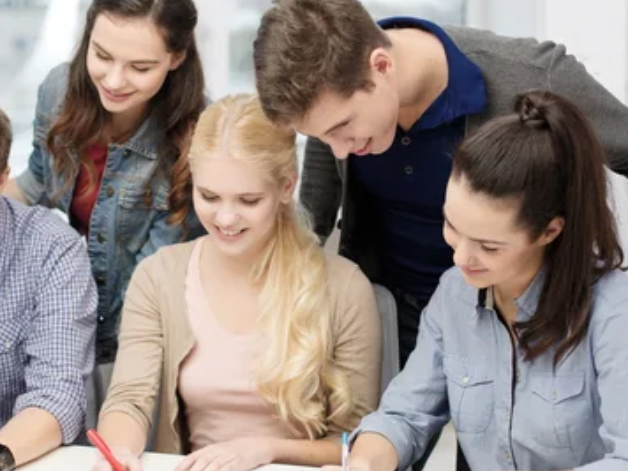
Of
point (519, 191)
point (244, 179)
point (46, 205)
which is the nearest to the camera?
point (519, 191)

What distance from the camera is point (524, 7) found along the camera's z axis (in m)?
3.98

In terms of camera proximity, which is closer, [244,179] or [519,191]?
[519,191]

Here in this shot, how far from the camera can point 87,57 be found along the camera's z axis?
2125 mm

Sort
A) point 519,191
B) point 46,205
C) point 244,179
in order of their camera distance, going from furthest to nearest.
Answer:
point 46,205 > point 244,179 > point 519,191

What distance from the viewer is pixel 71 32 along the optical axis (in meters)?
3.69

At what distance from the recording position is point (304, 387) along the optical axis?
1894 millimetres

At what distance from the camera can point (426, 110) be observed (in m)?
1.87

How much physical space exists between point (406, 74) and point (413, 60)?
3 centimetres

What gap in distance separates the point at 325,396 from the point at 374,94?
1.61 ft

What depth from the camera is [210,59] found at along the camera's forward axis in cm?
384

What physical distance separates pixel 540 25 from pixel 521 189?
2299 mm

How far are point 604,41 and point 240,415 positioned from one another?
215 cm

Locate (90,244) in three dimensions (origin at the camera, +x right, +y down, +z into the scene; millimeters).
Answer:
(-389, 15, 2202)

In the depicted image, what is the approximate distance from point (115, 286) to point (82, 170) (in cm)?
21

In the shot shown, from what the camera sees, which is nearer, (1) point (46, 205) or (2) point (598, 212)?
(2) point (598, 212)

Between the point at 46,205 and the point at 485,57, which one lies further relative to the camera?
the point at 46,205

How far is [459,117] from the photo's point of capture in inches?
73.7

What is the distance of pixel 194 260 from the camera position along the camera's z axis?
6.64 ft

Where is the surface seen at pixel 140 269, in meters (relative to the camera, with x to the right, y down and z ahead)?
(-0.28, 0.05, 2.02)

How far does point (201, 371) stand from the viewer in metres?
1.96

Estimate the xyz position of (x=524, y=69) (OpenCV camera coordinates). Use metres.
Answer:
(0.31, -0.24, 1.87)

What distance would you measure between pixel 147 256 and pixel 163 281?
6.4 inches
